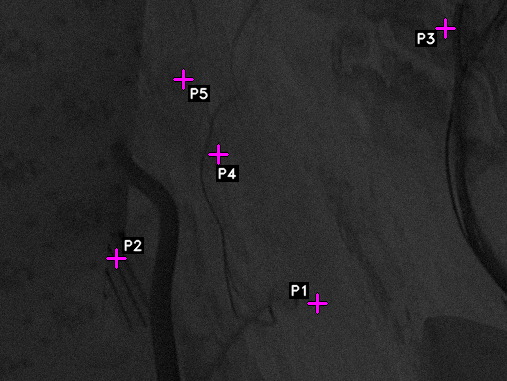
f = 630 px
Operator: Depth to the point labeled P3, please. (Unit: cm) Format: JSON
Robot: {"value_cm": 20.9}
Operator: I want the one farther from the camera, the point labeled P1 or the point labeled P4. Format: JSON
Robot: {"value": "point labeled P4"}
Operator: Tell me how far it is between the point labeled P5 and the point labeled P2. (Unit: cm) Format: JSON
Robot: {"value_cm": 27.1}
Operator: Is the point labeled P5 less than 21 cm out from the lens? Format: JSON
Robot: {"value": false}
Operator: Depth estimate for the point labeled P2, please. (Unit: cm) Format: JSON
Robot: {"value_cm": 66.1}
